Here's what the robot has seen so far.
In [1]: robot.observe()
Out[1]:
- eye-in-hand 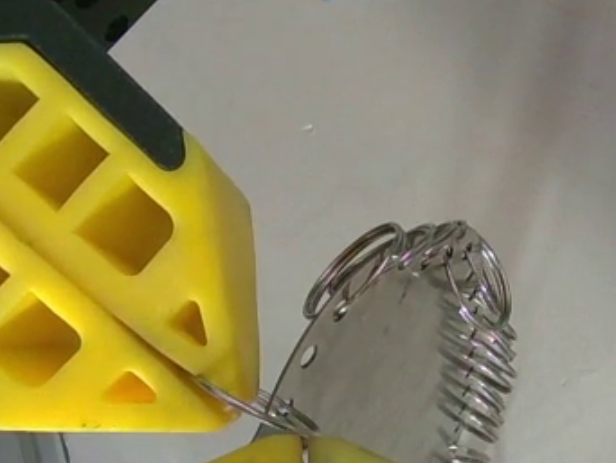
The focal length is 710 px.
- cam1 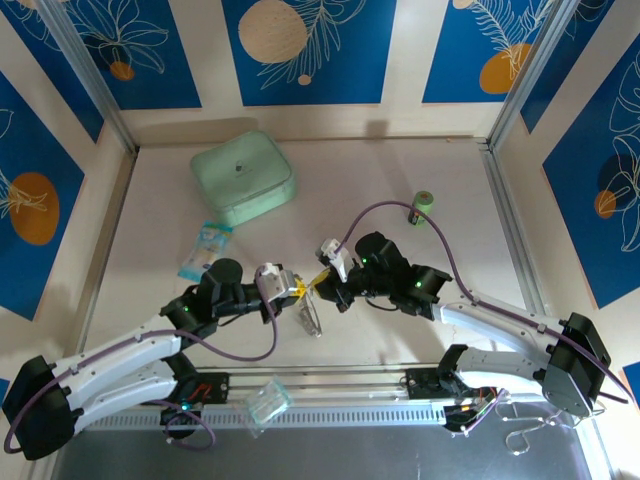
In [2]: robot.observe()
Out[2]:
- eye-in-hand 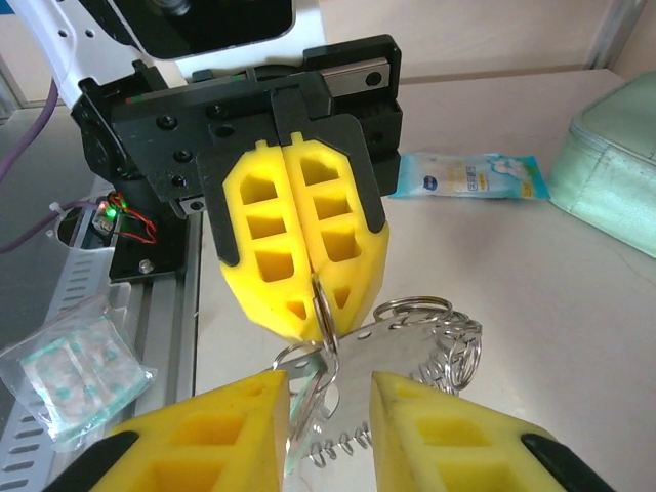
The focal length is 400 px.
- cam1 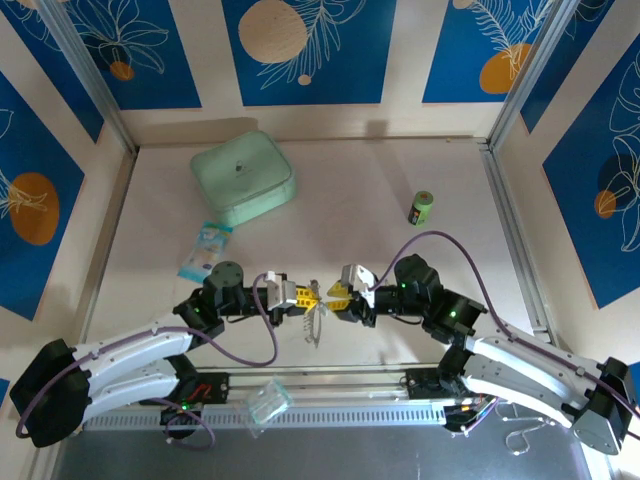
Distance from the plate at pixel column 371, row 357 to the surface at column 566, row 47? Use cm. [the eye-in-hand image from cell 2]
85
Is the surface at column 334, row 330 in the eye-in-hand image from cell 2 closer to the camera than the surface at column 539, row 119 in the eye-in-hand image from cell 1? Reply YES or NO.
YES
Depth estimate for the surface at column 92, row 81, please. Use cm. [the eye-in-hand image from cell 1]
9
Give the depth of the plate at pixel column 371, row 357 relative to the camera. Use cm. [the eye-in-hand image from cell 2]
12
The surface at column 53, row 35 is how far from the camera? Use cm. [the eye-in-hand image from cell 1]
9
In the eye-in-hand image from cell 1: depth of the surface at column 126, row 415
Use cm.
9
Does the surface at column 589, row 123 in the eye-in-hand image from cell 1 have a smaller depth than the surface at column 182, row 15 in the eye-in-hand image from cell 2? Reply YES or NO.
NO
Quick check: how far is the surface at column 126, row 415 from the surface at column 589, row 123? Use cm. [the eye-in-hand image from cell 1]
27
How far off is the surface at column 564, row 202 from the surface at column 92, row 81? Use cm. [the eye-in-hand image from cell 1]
24
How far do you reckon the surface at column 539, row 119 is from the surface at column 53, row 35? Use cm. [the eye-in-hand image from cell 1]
26
